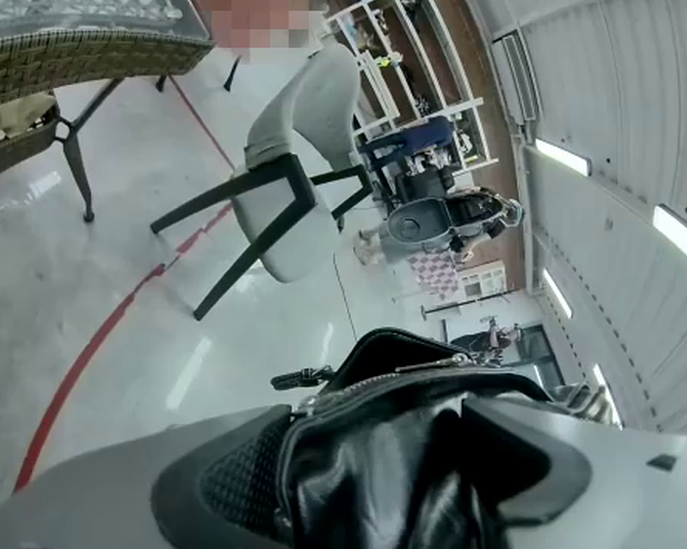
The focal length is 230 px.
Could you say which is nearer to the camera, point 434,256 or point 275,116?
point 275,116

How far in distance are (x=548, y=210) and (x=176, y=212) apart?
523.7 centimetres

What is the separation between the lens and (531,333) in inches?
181.82

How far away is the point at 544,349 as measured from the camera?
4264 mm

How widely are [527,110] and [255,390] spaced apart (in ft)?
15.332

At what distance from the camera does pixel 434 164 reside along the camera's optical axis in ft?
11.382

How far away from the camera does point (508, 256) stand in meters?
4.686

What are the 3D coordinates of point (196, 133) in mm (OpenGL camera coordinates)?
(-709, 680, -961)

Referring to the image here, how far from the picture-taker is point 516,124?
297.5 centimetres

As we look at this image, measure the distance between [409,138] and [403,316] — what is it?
2.458 m

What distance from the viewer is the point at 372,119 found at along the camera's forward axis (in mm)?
3627

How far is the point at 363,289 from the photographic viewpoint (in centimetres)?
206.7

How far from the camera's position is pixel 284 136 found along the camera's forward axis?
42.0 cm

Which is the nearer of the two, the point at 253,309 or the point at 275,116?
the point at 275,116

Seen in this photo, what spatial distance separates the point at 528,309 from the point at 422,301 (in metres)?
3.234

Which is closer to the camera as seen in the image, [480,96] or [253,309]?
[253,309]

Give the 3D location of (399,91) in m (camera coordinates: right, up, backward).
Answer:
(0.821, 3.000, -3.236)

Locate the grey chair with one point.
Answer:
[300, 154]
